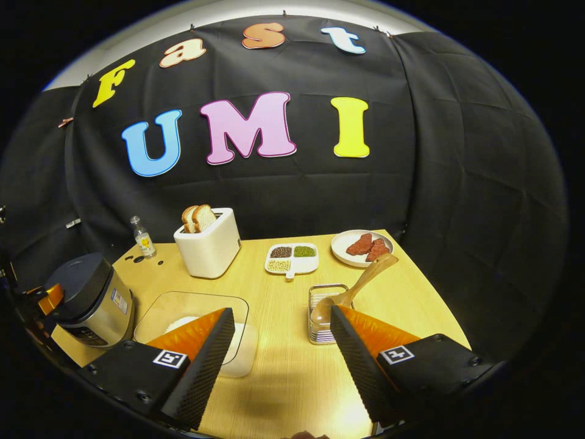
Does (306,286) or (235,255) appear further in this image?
(235,255)

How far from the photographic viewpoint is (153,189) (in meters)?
0.70

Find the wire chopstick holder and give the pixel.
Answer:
[322, 336]

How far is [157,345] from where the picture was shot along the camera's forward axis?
6.4 cm

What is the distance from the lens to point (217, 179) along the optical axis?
72.8 cm

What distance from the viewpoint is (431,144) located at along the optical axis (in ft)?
2.20

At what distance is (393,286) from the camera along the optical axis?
415mm

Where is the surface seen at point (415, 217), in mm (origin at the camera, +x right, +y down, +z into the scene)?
(620, -16, 838)

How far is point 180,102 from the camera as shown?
22.76 inches

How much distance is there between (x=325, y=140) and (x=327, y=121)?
0.10 metres

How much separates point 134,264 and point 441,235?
1354 mm

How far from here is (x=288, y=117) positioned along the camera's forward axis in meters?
0.67

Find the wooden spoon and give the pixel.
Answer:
[354, 286]

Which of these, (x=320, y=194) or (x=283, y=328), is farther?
(x=320, y=194)

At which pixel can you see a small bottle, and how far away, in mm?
(143, 238), 585 mm

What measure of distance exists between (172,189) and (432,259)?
49.56 inches

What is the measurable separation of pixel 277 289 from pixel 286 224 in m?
0.41

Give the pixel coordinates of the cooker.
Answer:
(92,302)

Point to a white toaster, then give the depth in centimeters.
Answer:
(208, 247), 48.0 centimeters

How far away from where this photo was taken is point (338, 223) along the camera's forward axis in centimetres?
85.7

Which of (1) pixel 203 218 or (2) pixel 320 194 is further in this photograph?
(2) pixel 320 194

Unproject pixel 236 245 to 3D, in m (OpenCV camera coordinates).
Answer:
(-0.191, 0.100, 0.638)
